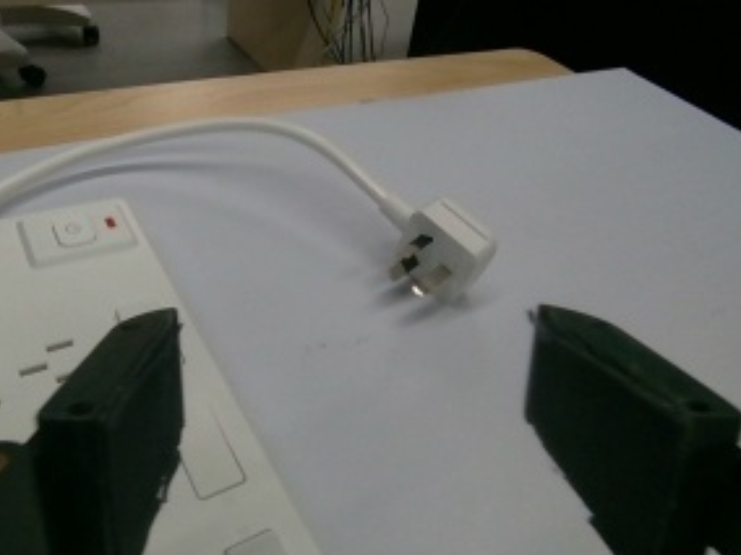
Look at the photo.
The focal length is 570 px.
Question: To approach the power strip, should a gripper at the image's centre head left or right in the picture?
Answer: left

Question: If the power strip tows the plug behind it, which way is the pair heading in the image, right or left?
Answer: left

